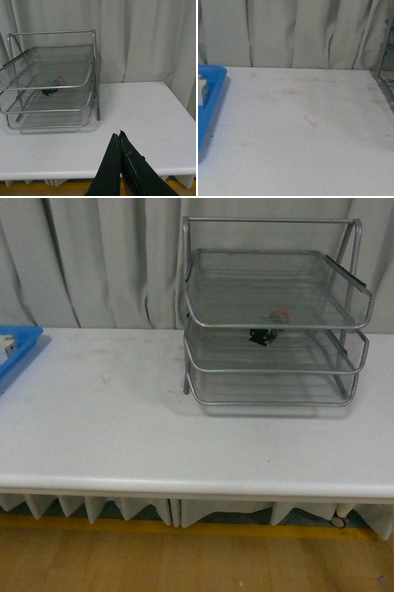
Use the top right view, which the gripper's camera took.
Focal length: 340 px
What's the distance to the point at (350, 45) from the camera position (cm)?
approx. 78 cm
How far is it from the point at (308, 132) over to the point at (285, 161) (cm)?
approx. 9 cm
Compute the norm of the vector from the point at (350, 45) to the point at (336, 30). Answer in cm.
approx. 5 cm
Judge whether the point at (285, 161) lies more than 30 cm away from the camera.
yes
